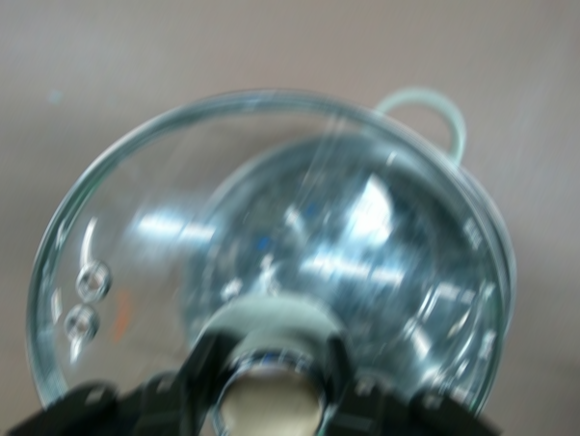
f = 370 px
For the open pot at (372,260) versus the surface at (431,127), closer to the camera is the open pot at (372,260).
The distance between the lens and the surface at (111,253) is 264mm.
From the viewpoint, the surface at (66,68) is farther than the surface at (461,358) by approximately 161mm.
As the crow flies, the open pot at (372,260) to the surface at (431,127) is 189mm.
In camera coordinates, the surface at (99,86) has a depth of 365mm.
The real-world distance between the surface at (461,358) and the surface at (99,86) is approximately 383mm.
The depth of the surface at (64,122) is 371mm.
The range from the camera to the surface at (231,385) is 132mm.
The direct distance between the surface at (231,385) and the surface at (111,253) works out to 172mm.
